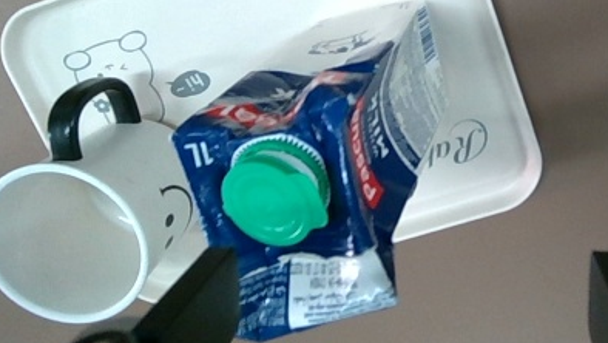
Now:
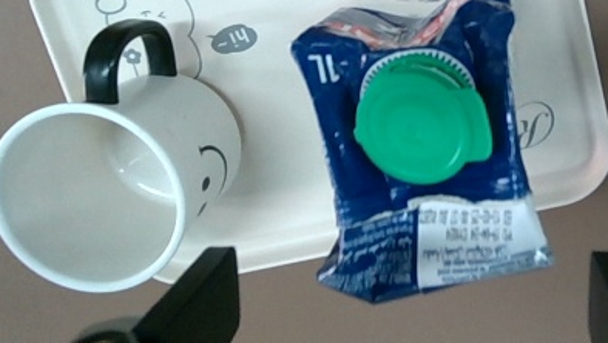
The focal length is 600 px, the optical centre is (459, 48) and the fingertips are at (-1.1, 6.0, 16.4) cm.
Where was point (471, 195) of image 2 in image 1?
[325, 251]
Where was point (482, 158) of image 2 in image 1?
[321, 225]
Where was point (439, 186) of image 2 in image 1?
[297, 246]
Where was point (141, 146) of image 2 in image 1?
[104, 194]
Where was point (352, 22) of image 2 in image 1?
[246, 94]
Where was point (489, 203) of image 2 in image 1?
[338, 258]
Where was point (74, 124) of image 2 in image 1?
[44, 179]
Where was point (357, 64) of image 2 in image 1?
[225, 148]
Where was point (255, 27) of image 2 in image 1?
[207, 71]
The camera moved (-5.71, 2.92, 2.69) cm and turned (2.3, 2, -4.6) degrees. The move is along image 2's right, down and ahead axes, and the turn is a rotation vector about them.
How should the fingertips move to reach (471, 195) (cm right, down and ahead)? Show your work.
In image 1: (325, 251)
Lens distortion: small
With the camera's turn undone = (325, 251) rotated by (-2.3, -2, 4.6) degrees = (283, 268)
Parallax in x = 283 - 471 = -188 px
Pixels from centre = 283 - 459 = -176 px
Depth = (focal length * move right - pixels from centre * move ahead) / parallax = (600 * (-5.71) - (-176) * 2.69) / (-188) = (-3426 - (-473.44)) / (-188) = -2952.56 / (-188) = 15.7 cm
Right of the camera = (x - centre x) * depth / focal length = (471 - 459) * 15.7 / 600 = 0.3 cm
Down from the camera = (y - centre y) * depth / focal length = (195 - 48) * 15.7 / 600 = 3.8 cm
Offset = (right, down, depth) - fingertips = (0.3, 3.8, 15.7) - (-1.1, 6.0, 16.4) = (1.4, -2.2, -0.7) cm
Would the fingertips close on that exact spot? no
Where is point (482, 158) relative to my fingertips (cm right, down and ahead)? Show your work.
In image 1: (321, 225)
Lens distortion: small
With the camera's turn undone = (321, 225) rotated by (-2.3, -2, 4.6) degrees = (282, 240)
Parallax in x = 282 - 482 = -200 px
Pixels from centre = 282 - 459 = -177 px
Depth = (focal length * move right - pixels from centre * move ahead) / parallax = (600 * (-5.71) - (-177) * 2.69) / (-200) = (-3426 - (-476.13)) / (-200) = -2949.87 / (-200) = 14.7 cm
Right of the camera = (x - centre x) * depth / focal length = (482 - 459) * 14.7 / 600 = 0.6 cm
Down from the camera = (y - centre y) * depth / focal length = (158 - 48) * 14.7 / 600 = 2.7 cm
Offset = (right, down, depth) - fingertips = (0.6, 2.7, 14.7) - (-1.1, 6.0, 16.4) = (1.7, -3.3, -1.7) cm
Would the fingertips close on that exact spot? no
